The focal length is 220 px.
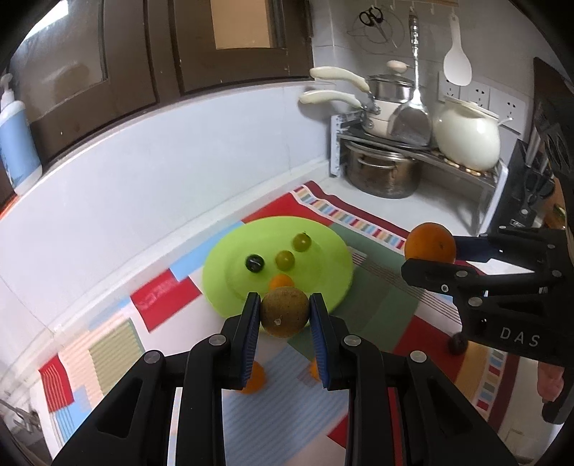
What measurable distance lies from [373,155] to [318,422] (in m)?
0.448

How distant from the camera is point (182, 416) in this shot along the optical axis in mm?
40

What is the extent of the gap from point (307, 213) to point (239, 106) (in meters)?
0.237

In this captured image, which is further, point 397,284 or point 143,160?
point 397,284

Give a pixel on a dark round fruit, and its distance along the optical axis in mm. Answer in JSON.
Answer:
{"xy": [459, 344], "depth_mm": 181}

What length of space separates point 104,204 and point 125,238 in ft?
0.209

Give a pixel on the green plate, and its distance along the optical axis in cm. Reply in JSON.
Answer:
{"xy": [333, 251], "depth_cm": 32.7}

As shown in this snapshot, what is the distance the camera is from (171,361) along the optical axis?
0.066 meters

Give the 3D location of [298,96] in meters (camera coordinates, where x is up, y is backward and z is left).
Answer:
(0.297, -0.376, -0.028)

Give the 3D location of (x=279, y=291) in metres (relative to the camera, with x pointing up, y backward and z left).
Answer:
(-0.024, -0.109, 0.003)

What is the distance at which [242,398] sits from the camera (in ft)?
0.632

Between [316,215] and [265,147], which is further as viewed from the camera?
[316,215]

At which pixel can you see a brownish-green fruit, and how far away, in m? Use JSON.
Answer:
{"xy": [285, 312], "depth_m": 0.101}

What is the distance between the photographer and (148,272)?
0.301 metres

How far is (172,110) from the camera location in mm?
236

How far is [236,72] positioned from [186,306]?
0.422 meters

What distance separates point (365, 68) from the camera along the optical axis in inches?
17.14

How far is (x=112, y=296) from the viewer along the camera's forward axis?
26.3 cm

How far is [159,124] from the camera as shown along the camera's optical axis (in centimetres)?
23.3

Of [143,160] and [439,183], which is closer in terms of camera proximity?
[143,160]
